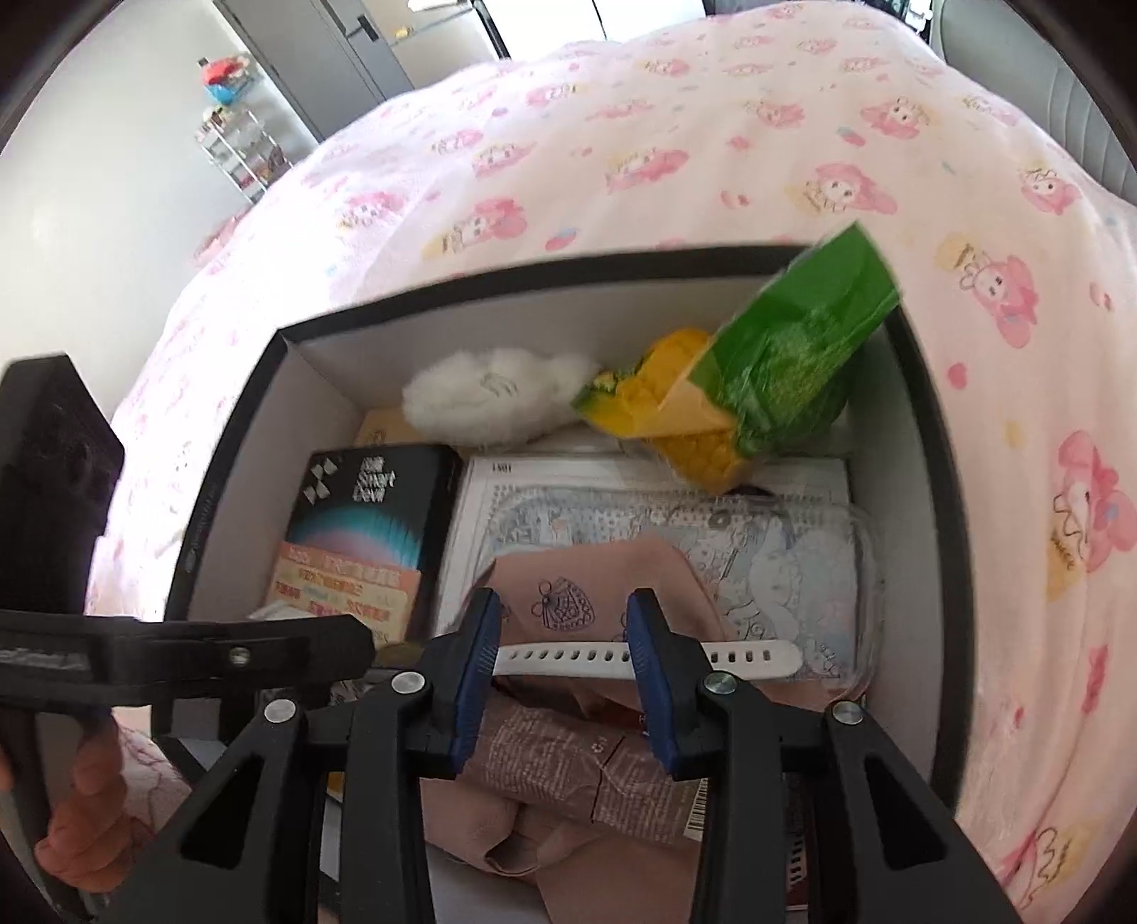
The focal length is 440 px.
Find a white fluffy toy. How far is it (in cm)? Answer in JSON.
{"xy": [491, 391], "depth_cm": 17.6}
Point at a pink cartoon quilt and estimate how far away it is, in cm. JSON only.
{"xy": [640, 157], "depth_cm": 32.3}
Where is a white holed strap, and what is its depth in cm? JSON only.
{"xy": [747, 652], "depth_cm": 10.5}
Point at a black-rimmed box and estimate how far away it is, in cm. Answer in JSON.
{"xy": [228, 463], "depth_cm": 18.1}
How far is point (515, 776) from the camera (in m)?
0.115
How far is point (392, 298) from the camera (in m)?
0.173
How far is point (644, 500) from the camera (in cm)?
16.8
